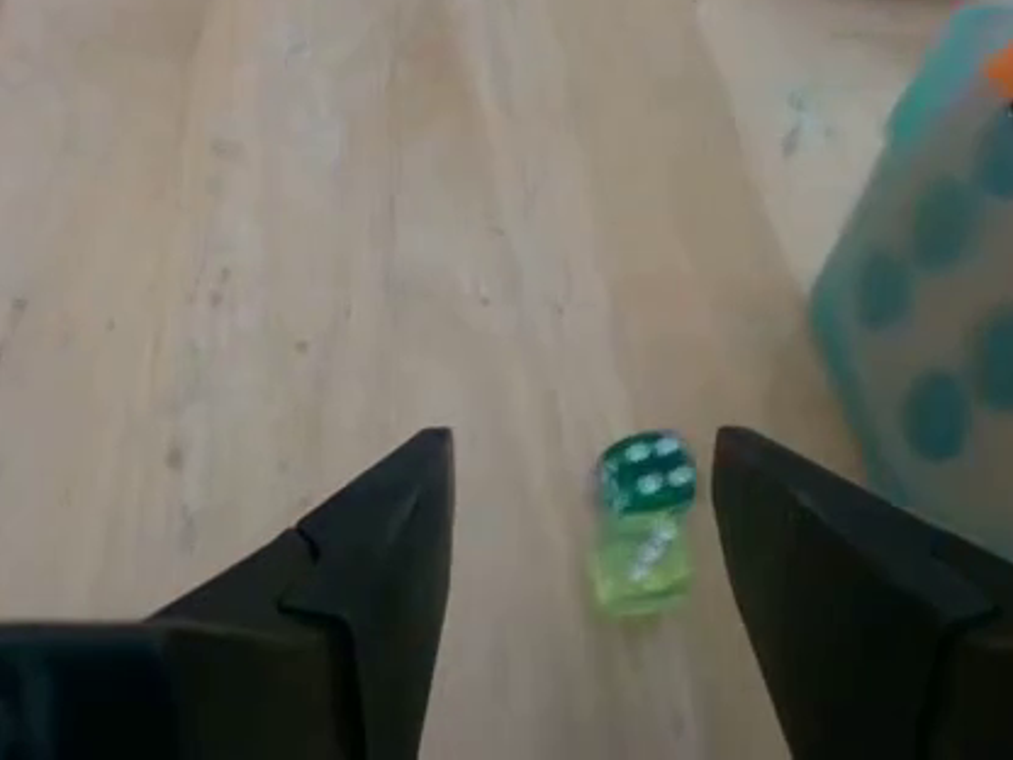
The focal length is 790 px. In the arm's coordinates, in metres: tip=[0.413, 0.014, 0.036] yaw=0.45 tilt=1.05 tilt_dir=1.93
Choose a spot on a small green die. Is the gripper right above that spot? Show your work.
Small green die: at (644, 466)
Spot straight below the gripper: (536, 564)
Offset right in the image ≈ 0.017 m
Offset up in the image ≈ 0.015 m
Image right, in the arm's axes = (cos(yaw), sin(yaw)) = (cos(0.45), sin(0.45)) = (0.900, 0.435)
Image up, in the arm's axes = (-sin(yaw), cos(yaw)) = (-0.435, 0.900)
Move = offset right * image right + offset up * image up = 0.017 * (0.900, 0.435) + 0.015 * (-0.435, 0.900) = (0.009, 0.021) m
New position = tip + move = (0.413, 0.014) + (0.009, 0.021) = (0.422, 0.035) m
Distance to move = sqrt(0.009^2 + 0.021^2) = 0.023 m
Lined up (within 0.02 m)? 0.023 >= 0.02, so no
